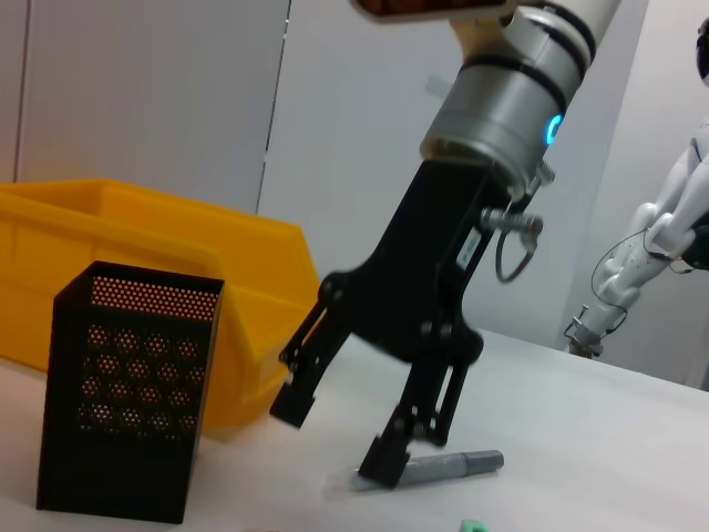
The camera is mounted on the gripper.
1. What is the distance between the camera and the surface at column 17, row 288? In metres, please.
I'd estimate 0.461 m.
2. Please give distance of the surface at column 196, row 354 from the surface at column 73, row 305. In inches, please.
Around 2.3 in.
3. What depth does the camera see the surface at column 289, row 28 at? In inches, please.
About 32.2 in from the camera.
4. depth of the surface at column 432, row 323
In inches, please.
About 12.2 in.
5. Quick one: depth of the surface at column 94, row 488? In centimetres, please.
It's about 33.3 cm away.
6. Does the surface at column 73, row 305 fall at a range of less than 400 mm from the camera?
yes
